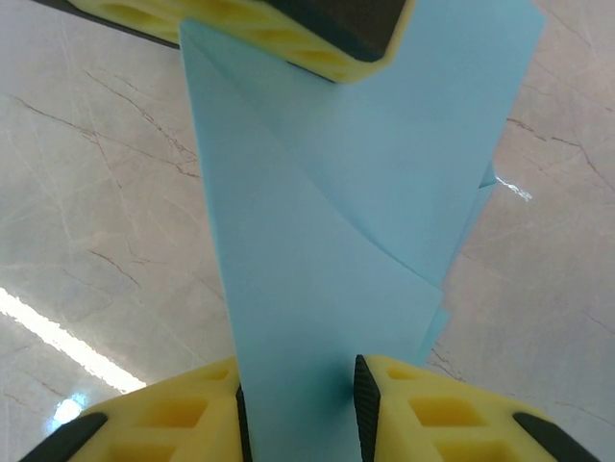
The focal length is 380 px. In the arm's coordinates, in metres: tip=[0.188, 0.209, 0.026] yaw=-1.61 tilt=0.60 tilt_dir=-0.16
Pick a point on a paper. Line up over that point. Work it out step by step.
Paper: pixel (317, 269)
Going straight down, the gripper lands at: (306, 367)
Error right in the image ≈ 0.005 m
Error up in the image ≈ 0.026 m
Image right, in the arm's axes = (cos(yaw), sin(yaw)) = (cos(-1.61), sin(-1.61)) = (-0.039, -0.999)
Image up, in the arm's axes = (-sin(yaw), cos(yaw)) = (0.999, -0.039)
Move = error right × image right + error up × image up = 0.005 × (-0.039, -0.999) + 0.026 × (0.999, -0.039) = (0.026, -0.006) m
New position = tip + move = (0.188, 0.209) + (0.026, -0.006) = (0.214, 0.203) m
Length of the move = √(0.026² + (-0.006)²) = 0.027 m
Lined up before the move (within 0.02 m)? 0.027 ≥ 0.02, so no
